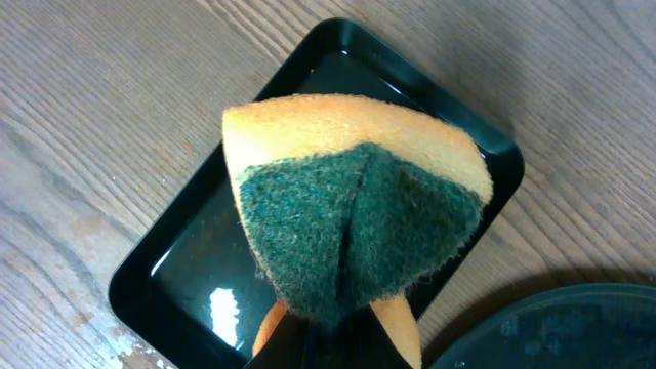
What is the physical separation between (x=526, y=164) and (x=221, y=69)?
0.267 metres

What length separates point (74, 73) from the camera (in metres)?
0.282

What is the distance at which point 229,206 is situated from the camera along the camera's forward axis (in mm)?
270

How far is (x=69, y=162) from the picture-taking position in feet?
0.906

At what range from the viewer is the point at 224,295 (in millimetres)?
266

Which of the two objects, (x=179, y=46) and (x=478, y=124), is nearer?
(x=478, y=124)

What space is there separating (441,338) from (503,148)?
0.156 meters

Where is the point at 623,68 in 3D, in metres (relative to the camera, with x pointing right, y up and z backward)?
(0.248, 0.099, -0.279)

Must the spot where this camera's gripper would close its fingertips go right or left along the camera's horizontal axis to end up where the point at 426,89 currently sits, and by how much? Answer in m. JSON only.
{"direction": "right", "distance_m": 0.073}

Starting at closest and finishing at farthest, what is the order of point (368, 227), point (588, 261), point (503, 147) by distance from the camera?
point (368, 227) → point (503, 147) → point (588, 261)

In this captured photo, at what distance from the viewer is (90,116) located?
0.279 metres

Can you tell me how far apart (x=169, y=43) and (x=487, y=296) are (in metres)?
0.339

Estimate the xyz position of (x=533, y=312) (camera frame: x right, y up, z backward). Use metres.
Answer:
(0.158, -0.099, -0.257)

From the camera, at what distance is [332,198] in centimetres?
5.9

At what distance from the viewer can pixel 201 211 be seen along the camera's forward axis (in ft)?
0.883

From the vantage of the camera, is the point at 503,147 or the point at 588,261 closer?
the point at 503,147

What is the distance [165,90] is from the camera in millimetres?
280

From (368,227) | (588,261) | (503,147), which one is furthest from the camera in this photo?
(588,261)

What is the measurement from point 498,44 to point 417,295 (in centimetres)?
22.0

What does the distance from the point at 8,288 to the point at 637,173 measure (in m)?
0.524

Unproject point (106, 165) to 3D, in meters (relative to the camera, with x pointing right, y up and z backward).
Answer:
(-0.188, 0.017, -0.276)

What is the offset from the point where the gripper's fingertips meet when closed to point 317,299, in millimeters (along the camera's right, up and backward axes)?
(-2, 11, 30)

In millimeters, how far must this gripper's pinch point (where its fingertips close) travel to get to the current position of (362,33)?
206

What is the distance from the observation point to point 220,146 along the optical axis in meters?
0.240

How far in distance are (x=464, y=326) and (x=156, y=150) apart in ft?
0.954

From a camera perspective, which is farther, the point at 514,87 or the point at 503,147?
the point at 514,87

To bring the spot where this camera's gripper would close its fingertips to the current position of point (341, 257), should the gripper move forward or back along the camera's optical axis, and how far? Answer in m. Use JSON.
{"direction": "back", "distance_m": 0.032}
